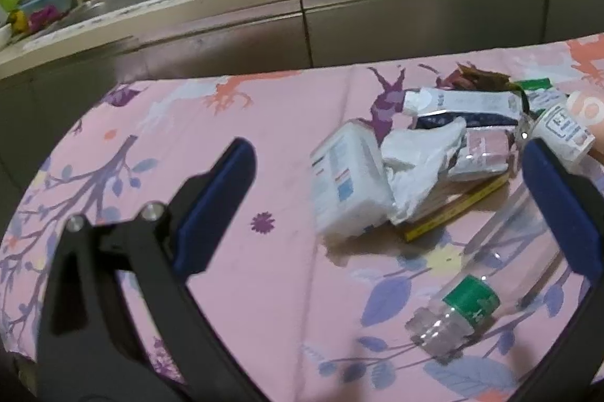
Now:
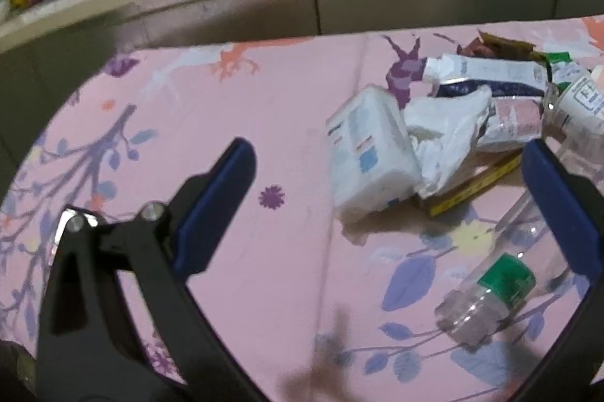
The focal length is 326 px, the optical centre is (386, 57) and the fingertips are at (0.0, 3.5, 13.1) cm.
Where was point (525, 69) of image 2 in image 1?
[500, 99]
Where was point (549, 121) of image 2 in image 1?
[524, 149]
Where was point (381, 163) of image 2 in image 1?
[356, 194]
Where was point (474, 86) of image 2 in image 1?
[450, 118]
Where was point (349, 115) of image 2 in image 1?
[330, 149]
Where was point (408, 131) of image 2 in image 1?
[383, 163]
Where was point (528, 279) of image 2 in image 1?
[491, 299]
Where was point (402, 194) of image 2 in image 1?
[376, 221]
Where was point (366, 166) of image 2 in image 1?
[343, 196]
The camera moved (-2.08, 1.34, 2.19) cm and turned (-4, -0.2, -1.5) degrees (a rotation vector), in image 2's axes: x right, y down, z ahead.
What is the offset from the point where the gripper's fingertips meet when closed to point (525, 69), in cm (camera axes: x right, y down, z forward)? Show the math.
Same point in image 1: (500, 99)
Lens distortion: too large to triangulate
Depth by eye: about 31.6 cm
Right of the camera: about 14.3 cm
Down from the camera: about 1.2 cm
From the fingertips = (right, down, depth) - fingertips = (14.3, 1.2, 31.6) - (0.0, 3.5, 13.1) = (14.3, -2.3, 18.5) cm
Between the fingers? no
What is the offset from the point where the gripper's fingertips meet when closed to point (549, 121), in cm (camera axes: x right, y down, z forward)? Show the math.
Same point in image 1: (524, 149)
Lens distortion: too large to triangulate
Depth by eye: about 29.0 cm
Right of the camera: about 16.1 cm
Down from the camera: about 6.3 cm
From the fingertips = (right, down, depth) - fingertips = (16.1, 6.3, 29.0) - (0.0, 3.5, 13.1) = (16.1, 2.8, 15.9) cm
Between the fingers? no
